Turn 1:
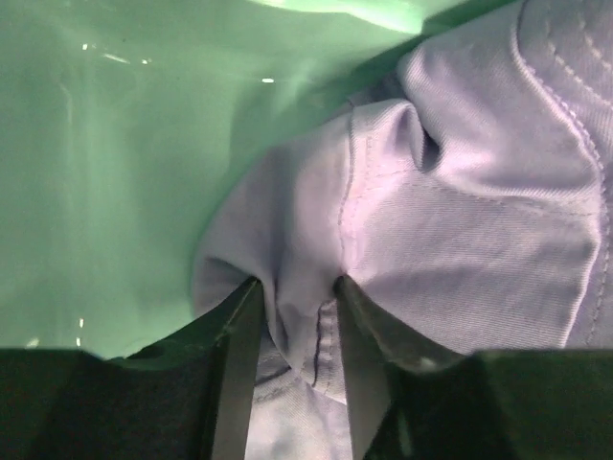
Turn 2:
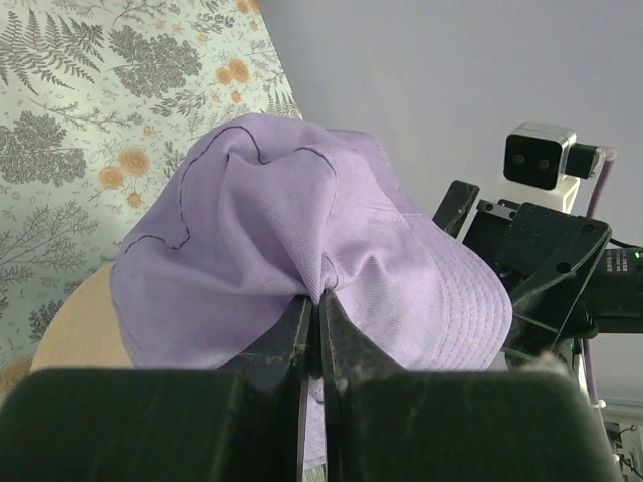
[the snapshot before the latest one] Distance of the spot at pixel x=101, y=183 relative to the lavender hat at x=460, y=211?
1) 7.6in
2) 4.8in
2)
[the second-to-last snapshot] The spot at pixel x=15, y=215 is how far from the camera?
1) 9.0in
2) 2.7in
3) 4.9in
3)
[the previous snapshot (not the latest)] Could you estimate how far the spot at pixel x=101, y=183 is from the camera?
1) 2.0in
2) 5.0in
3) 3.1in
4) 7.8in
2)
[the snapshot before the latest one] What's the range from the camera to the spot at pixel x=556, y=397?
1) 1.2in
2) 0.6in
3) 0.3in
1)
